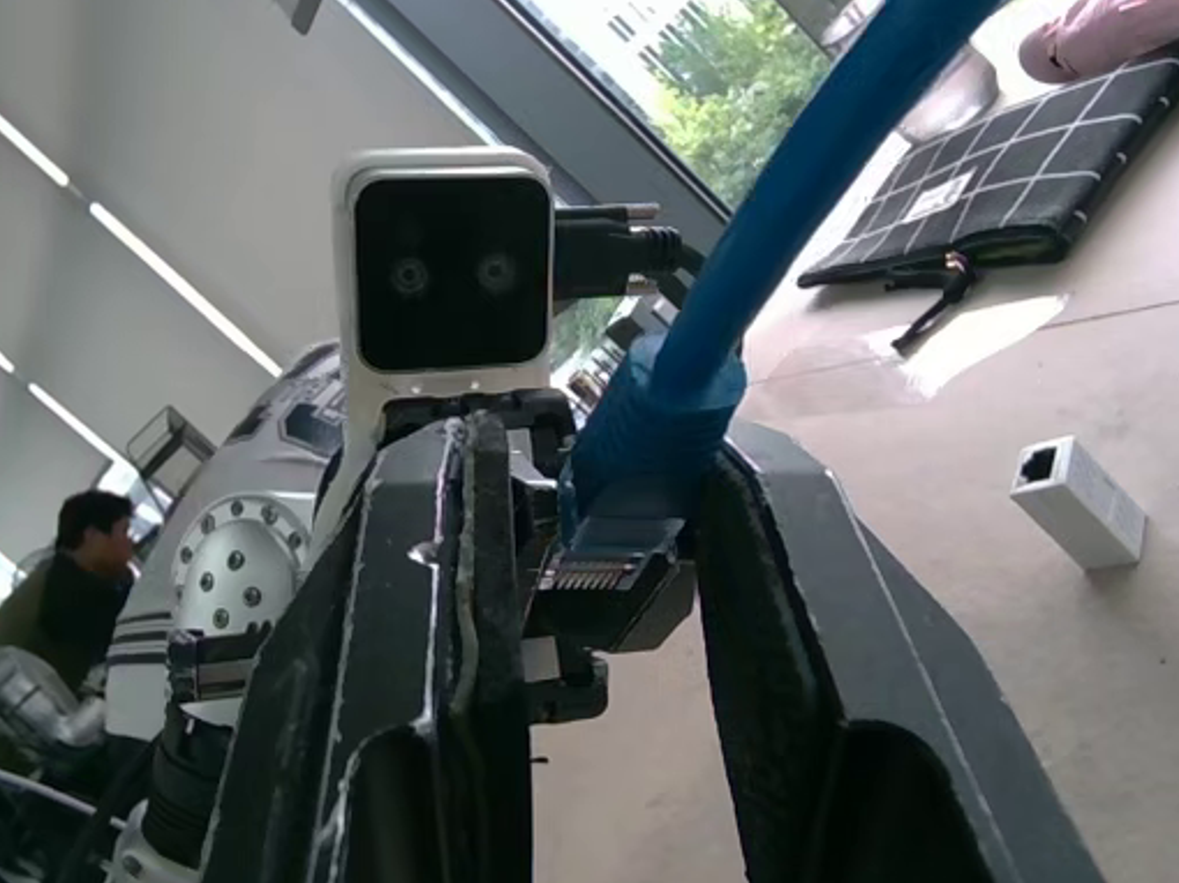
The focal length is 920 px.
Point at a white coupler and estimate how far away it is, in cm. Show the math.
Position in the image: (1080, 502)
Edges: (1051, 535), (1110, 476)
Apparent span = √((1110 − 1051)² + (535 − 476)²) = 83 px
True span ≈ 2.4 cm
Depth = focal length × true span / apparent span = 920 × 2.4 / 83 = 26.6 cm
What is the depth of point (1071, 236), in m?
0.396
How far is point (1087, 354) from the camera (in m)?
0.336
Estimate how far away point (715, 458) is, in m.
0.082
